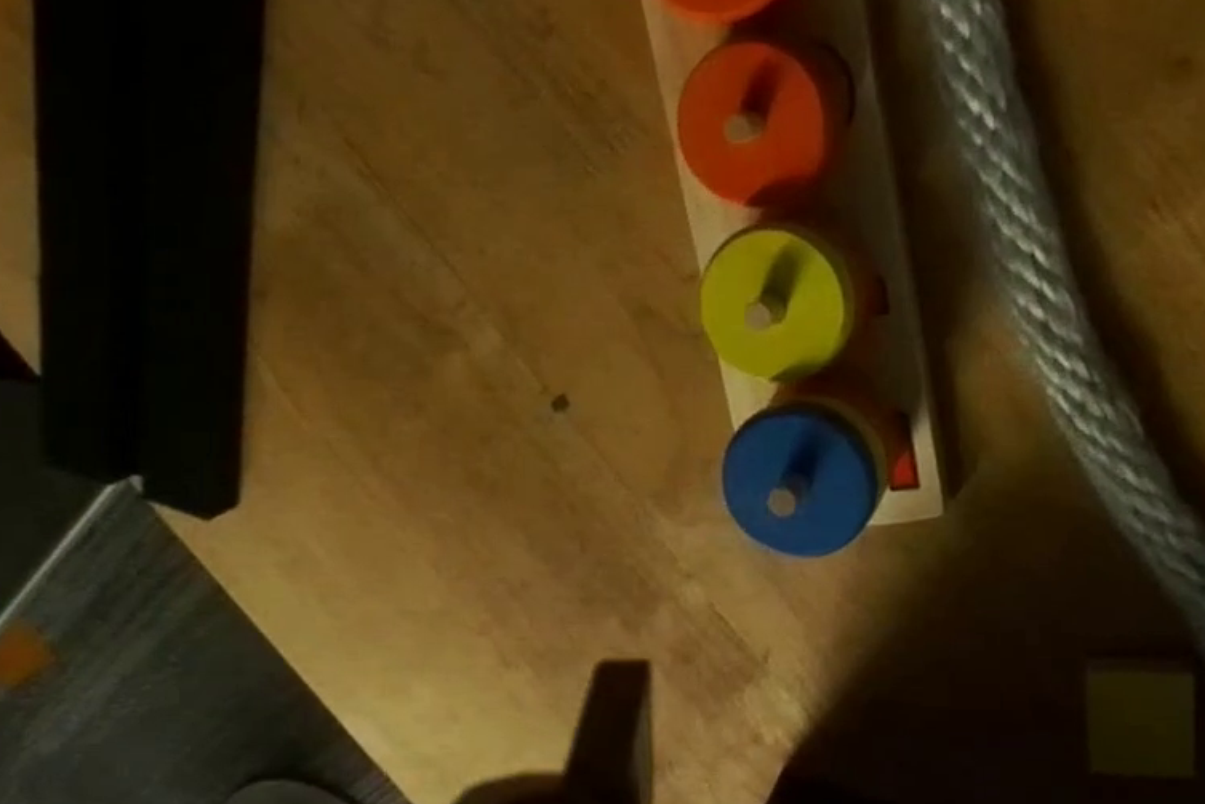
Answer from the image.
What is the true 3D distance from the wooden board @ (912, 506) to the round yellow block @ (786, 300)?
It comes to 2.8 inches.
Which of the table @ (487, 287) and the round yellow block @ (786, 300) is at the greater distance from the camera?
The table is farther.
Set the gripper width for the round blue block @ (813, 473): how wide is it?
That'd be about 1.4 inches.
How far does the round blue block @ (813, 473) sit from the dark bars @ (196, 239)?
~8.0 inches
